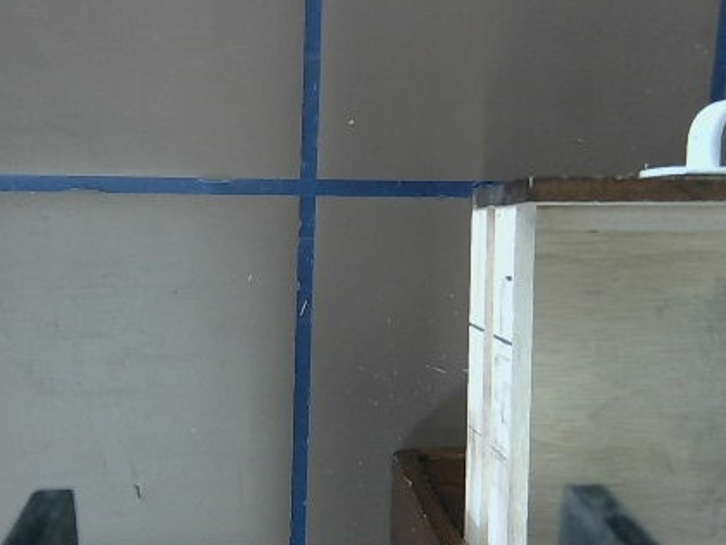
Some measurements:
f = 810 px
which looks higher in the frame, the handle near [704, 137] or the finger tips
the handle near [704, 137]
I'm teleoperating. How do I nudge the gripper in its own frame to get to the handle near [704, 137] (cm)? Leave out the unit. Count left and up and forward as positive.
-16.8, +6.8, +19.6
